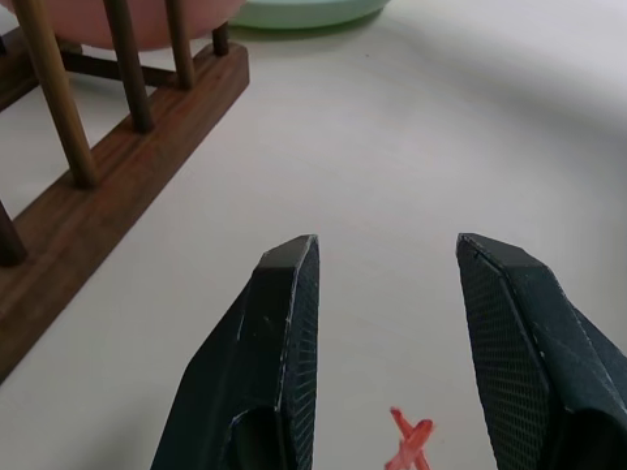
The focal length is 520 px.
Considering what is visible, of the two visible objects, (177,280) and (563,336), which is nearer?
(563,336)

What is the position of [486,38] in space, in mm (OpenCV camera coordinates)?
(116, -133, 335)

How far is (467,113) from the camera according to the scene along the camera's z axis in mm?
265

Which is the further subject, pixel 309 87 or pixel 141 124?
pixel 309 87

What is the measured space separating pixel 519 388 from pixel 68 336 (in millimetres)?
138

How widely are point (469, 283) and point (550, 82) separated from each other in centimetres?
25.5

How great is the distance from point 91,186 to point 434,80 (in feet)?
0.64

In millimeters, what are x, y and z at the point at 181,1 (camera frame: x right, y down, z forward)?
(-54, -96, 209)

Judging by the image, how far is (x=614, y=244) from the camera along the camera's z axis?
200 millimetres

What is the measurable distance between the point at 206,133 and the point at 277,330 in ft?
0.61

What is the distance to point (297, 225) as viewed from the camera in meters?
0.20

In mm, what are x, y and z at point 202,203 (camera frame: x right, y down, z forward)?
(-44, -13, 207)

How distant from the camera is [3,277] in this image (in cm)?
15.4

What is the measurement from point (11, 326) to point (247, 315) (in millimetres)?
109

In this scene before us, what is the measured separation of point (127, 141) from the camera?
0.20 m

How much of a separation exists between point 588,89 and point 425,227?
0.565ft

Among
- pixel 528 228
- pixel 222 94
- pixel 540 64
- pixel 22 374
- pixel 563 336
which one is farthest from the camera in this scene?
pixel 540 64

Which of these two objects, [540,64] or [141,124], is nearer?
[141,124]

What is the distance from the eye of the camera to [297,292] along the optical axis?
0.08 meters

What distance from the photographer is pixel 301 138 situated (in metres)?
0.24

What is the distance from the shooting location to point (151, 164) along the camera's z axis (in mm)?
202

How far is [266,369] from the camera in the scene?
63mm

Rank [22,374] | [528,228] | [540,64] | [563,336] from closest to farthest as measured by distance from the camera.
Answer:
1. [563,336]
2. [22,374]
3. [528,228]
4. [540,64]
